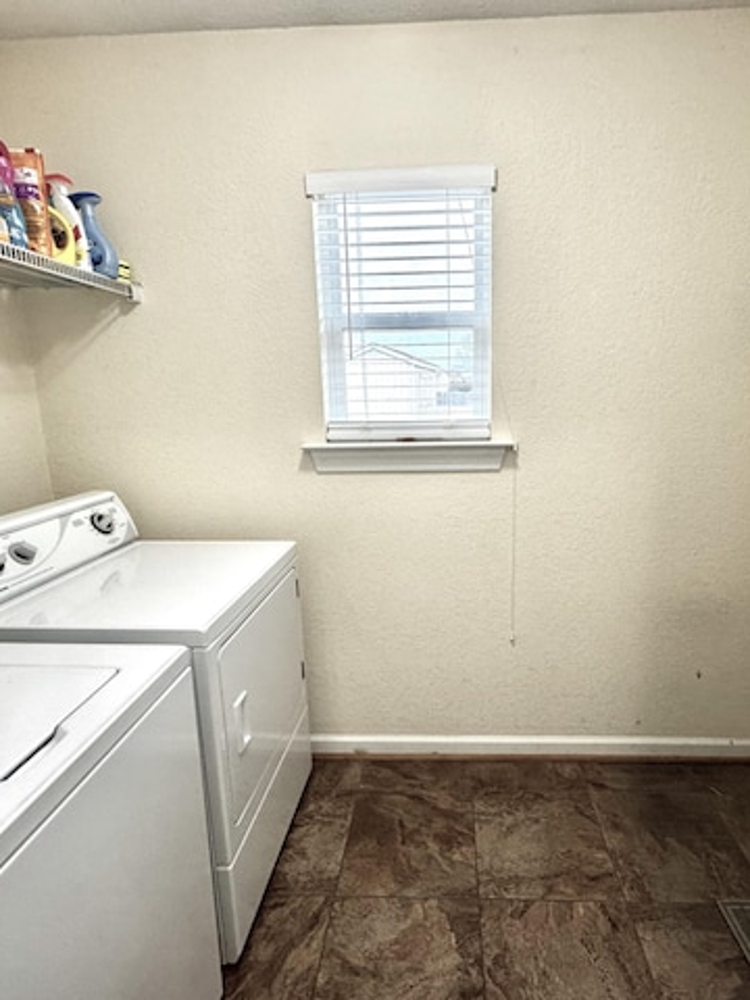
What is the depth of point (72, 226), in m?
1.52
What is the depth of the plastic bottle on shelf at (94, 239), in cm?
160.8
